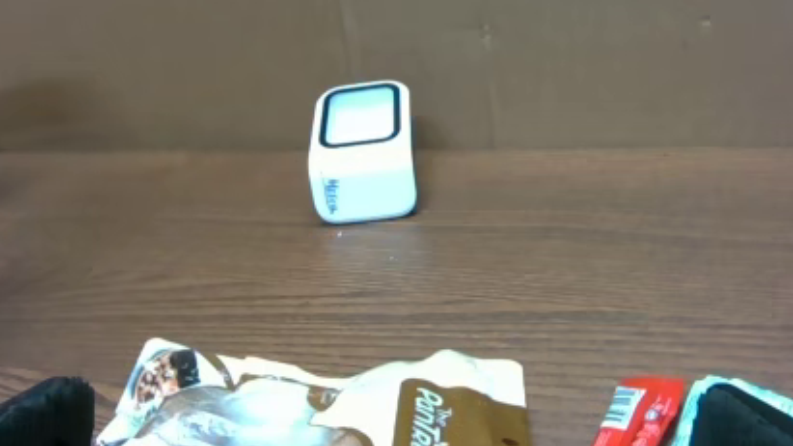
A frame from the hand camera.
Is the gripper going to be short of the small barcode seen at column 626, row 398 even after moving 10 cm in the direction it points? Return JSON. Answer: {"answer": true}
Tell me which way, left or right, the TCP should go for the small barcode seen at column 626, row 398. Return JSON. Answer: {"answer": "right"}
